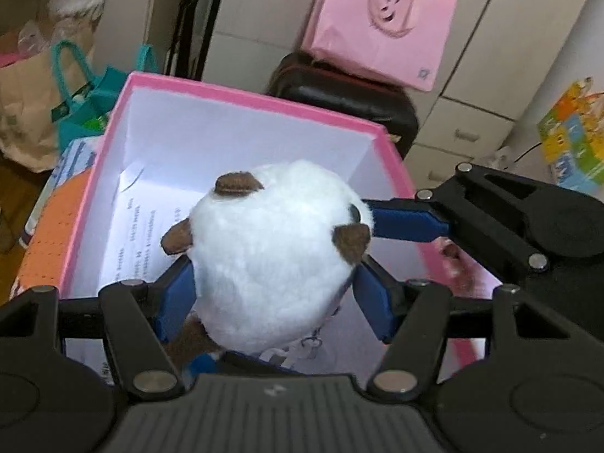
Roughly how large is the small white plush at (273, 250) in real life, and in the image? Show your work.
Real span ≈ 6.5 cm
Edges: (196, 287), (366, 207)
Span in pixels = sqrt((366 - 196)^2 + (287 - 207)^2) = 188 px
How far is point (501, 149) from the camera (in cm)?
125.0
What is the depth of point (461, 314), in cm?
8.7
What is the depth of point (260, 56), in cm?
103.3
